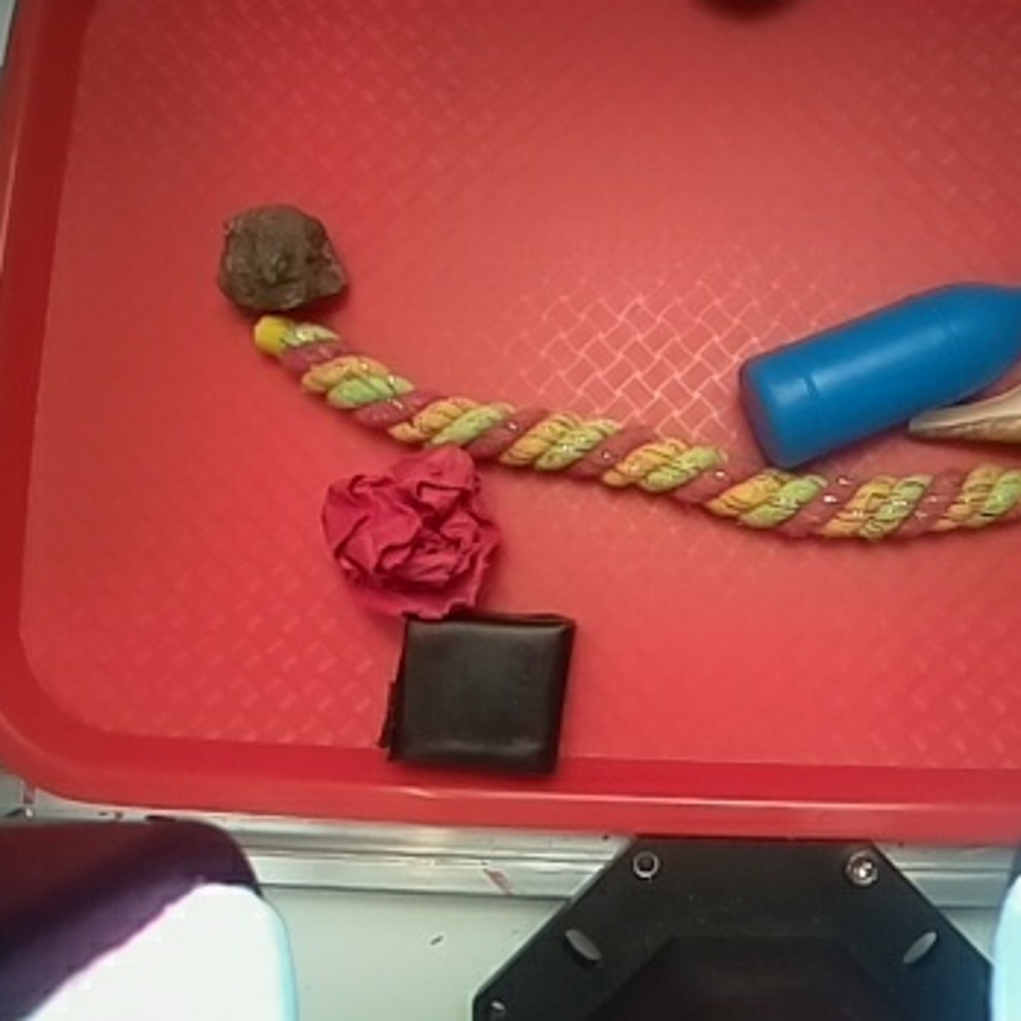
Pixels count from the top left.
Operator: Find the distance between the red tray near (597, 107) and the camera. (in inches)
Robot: 12.3
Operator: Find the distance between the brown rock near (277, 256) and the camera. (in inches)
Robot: 11.6
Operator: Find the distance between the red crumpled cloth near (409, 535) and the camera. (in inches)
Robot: 10.9
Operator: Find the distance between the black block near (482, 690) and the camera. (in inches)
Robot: 10.5
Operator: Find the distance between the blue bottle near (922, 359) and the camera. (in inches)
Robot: 10.8
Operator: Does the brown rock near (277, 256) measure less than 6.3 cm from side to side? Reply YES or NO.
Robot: YES.
